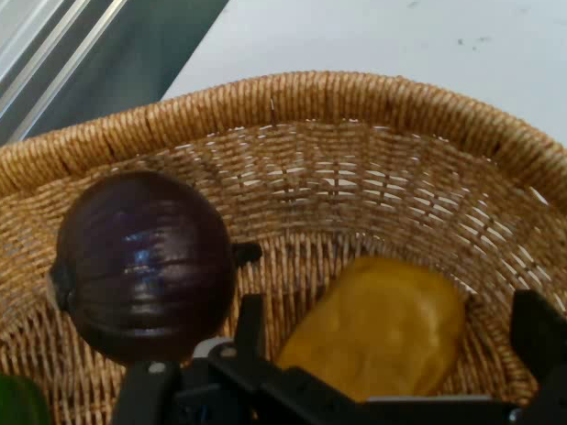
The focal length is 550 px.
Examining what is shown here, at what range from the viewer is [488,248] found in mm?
230

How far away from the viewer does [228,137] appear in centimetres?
23.8

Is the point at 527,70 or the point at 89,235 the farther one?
the point at 527,70

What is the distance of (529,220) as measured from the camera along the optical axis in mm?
208

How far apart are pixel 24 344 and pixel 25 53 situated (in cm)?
22.1

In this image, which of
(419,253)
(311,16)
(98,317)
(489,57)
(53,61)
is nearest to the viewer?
(98,317)

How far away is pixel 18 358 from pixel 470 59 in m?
0.28

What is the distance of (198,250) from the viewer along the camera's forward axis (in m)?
0.21

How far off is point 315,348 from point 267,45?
20.6 cm

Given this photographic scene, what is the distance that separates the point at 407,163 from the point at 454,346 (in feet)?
0.26

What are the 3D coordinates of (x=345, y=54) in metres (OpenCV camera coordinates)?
(0.036, -0.092, 0.324)

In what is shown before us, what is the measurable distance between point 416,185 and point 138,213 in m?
0.12

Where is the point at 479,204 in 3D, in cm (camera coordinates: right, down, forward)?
(7.9, -0.3, 22.6)

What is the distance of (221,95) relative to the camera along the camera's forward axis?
0.22 metres

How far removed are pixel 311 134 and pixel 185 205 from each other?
0.06 meters

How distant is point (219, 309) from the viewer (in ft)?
0.70

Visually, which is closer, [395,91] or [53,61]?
[395,91]

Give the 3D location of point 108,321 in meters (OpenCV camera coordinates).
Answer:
(-0.063, 0.039, 0.201)

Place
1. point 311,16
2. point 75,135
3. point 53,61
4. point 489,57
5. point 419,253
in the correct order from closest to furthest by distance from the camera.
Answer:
point 75,135 < point 419,253 < point 489,57 < point 311,16 < point 53,61

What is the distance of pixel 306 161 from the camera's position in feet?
0.83

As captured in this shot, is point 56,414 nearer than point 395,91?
No

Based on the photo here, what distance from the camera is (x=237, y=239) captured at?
269 mm

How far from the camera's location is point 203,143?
239 mm
